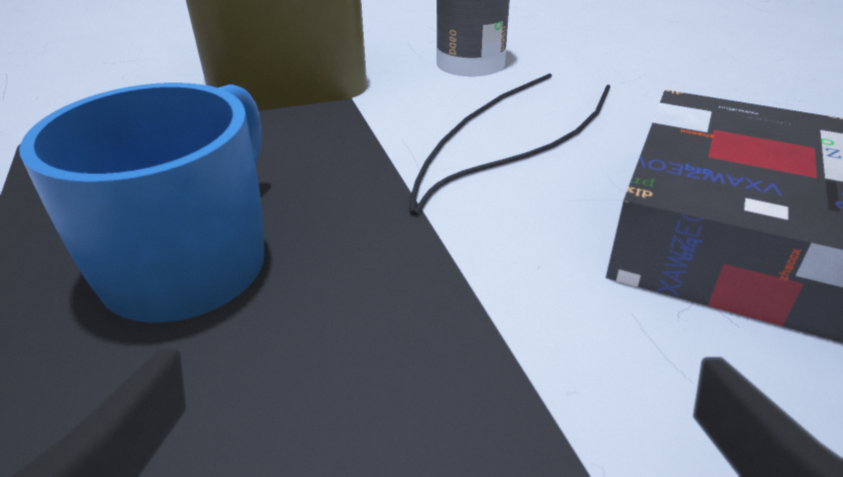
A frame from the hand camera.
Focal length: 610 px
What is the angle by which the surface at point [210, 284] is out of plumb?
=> ~6°
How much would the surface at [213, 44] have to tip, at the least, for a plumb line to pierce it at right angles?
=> ~90°
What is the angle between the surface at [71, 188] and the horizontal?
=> ~90°
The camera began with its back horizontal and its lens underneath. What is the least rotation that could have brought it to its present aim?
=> ~52°
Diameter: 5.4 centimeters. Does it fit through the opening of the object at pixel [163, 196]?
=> yep
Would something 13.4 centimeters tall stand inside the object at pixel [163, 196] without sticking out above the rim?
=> nope
